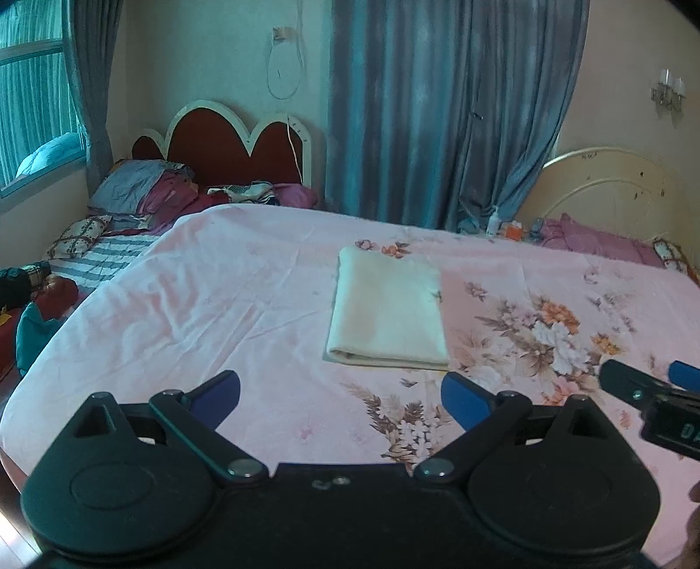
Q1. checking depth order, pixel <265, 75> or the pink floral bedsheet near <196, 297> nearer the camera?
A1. pink floral bedsheet near <196, 297>

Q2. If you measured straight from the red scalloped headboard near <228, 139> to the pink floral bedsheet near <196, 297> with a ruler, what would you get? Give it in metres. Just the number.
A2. 1.618

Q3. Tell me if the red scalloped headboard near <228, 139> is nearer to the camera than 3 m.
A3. Yes.

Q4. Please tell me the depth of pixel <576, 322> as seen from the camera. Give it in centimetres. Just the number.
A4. 55.1

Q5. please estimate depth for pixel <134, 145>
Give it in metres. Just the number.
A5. 1.837

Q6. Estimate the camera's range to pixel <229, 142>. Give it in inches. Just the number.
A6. 70.3

